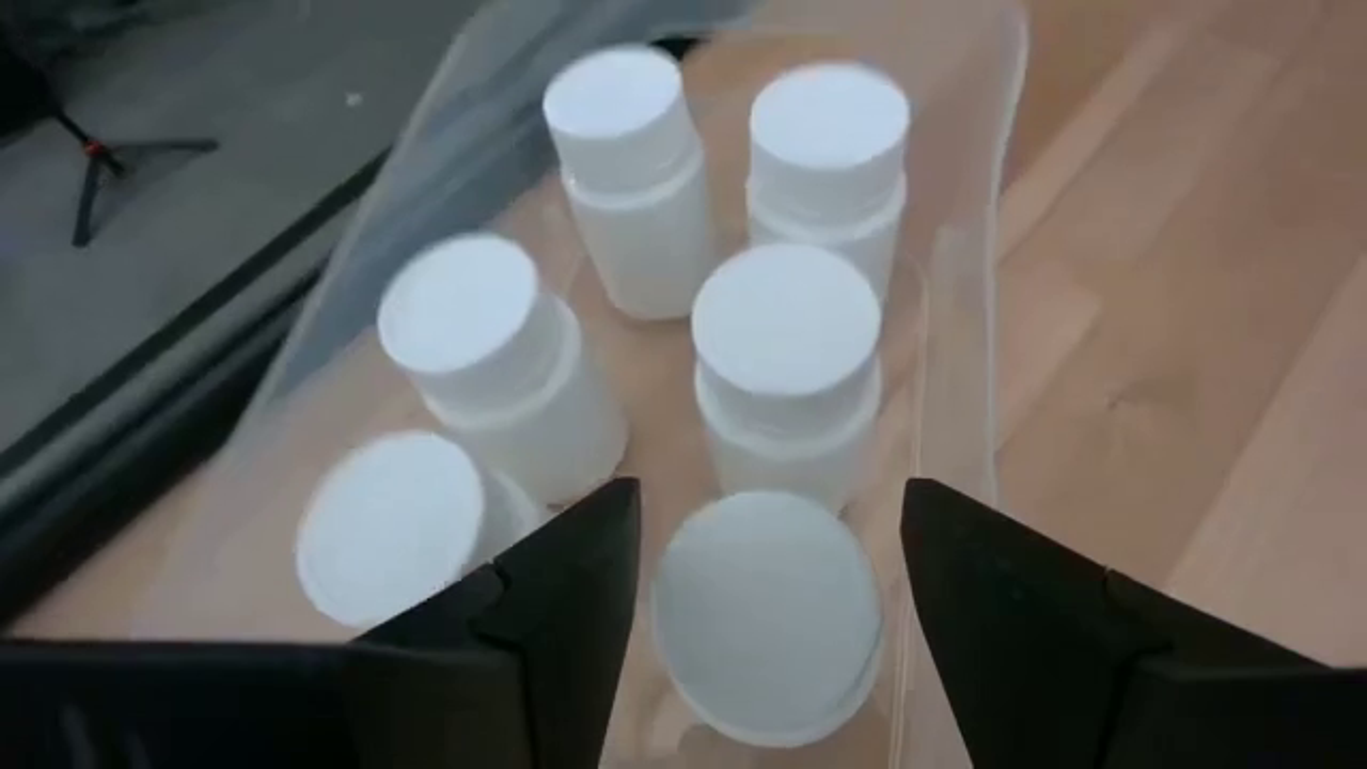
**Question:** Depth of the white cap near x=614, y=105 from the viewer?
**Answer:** 6.4 in

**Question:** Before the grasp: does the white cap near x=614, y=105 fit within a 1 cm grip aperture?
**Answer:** nope

